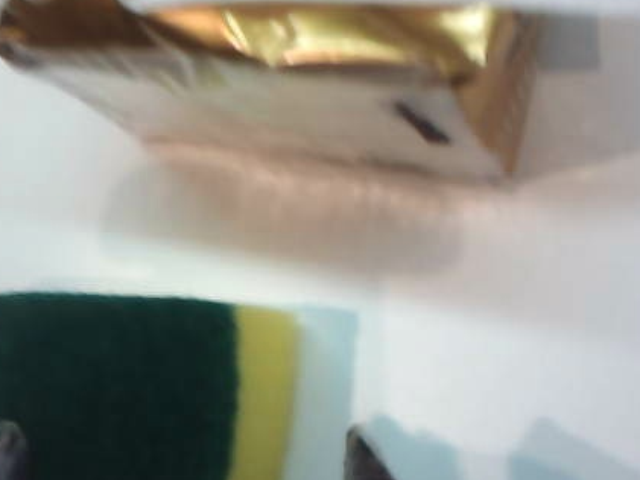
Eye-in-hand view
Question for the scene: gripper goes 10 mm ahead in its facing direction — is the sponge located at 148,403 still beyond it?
Yes
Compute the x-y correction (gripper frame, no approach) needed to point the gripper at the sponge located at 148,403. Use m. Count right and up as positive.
-0.013, -0.030
